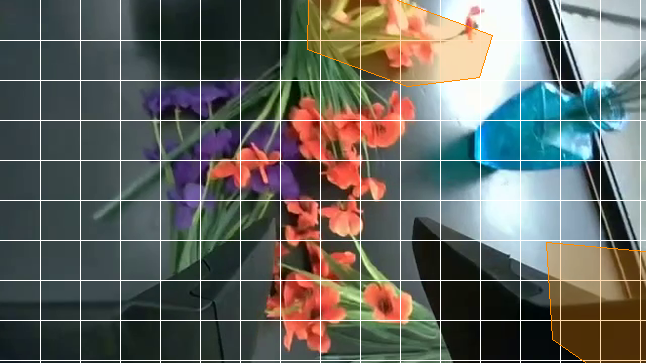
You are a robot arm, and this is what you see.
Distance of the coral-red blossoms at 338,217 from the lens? approx. 23.8 centimeters
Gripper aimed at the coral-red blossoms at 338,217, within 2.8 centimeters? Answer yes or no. no
